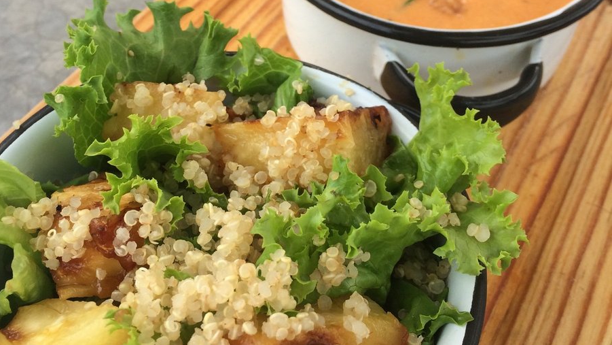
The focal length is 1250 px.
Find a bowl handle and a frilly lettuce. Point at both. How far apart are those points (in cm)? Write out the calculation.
Bowl handle: at (460, 103), depth ≈ 34.8 cm
Frilly lettuce: at (161, 64), depth ≈ 32.1 cm
Gap across the image ≈ 8.1 cm
Depth gap = 34.8 - 32.1 = 2.7 cm
Straight-line distance = √(gap across the image² + depth gap²) = √(8.1² + 2.7²) = 8.5 cm
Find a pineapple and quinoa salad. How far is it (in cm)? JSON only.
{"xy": [227, 260], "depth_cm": 26.7}
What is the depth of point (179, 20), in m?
0.325
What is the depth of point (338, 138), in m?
0.288
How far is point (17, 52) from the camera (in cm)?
44.3
